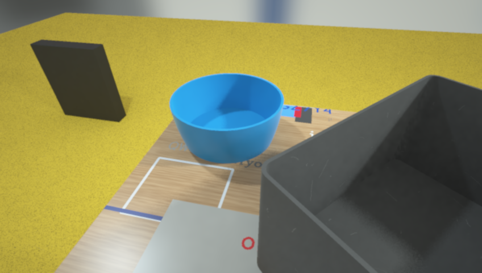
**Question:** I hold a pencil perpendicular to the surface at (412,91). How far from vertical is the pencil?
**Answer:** ~90 deg

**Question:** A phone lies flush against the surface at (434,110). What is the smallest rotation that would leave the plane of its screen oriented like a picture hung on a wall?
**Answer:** ~0 deg

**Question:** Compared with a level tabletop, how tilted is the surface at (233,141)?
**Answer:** ~82 deg

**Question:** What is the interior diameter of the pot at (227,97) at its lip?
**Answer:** ~5 inches

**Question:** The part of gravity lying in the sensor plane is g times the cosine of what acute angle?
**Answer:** ~38 deg

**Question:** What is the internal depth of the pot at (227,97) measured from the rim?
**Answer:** ~2 inches

